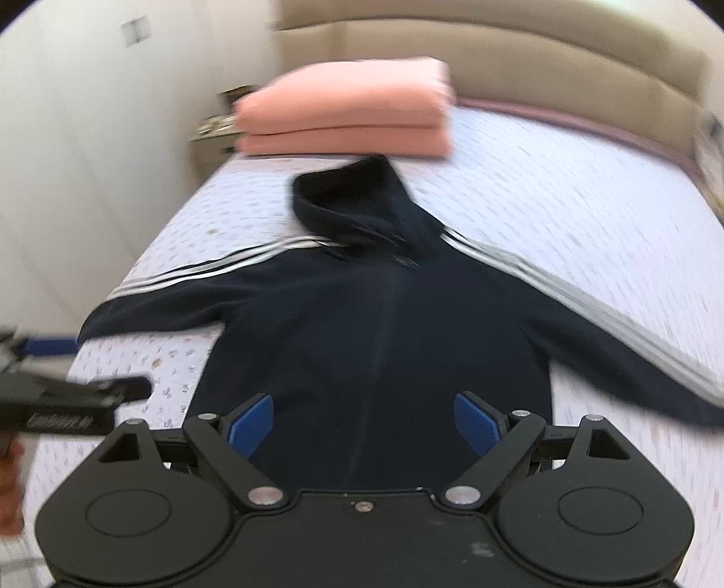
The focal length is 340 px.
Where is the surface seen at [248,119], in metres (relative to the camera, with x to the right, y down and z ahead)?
(-0.334, -0.563, 0.796)

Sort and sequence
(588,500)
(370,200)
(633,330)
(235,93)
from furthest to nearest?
(235,93) > (370,200) > (633,330) > (588,500)

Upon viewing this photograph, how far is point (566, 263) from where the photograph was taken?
1.877 feet

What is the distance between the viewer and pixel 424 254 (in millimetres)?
588

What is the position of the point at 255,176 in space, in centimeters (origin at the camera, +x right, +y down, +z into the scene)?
(-30.4, -38.5, 83.1)

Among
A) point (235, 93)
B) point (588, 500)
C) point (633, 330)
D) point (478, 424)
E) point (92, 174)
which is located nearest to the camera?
point (588, 500)

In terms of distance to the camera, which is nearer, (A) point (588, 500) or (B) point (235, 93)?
(A) point (588, 500)

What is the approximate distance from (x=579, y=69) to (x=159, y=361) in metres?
1.58

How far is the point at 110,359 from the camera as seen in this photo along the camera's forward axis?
51.7cm

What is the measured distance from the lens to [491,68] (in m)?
0.94

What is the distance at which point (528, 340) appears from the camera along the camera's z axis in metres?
0.47

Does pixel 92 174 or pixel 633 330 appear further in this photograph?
pixel 92 174

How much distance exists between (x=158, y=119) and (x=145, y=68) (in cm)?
27.1

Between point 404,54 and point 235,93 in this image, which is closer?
point 404,54

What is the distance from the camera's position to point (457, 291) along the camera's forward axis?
1.762 ft

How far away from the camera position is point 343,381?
462mm

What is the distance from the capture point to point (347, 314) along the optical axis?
52.6 cm

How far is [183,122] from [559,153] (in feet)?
5.32

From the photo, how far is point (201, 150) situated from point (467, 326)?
1606 millimetres

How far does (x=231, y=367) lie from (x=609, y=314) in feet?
2.12

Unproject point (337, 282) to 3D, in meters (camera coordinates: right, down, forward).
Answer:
(-0.048, -0.059, 0.562)

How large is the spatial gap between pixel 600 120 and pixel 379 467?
1438 mm

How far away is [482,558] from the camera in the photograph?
40 millimetres
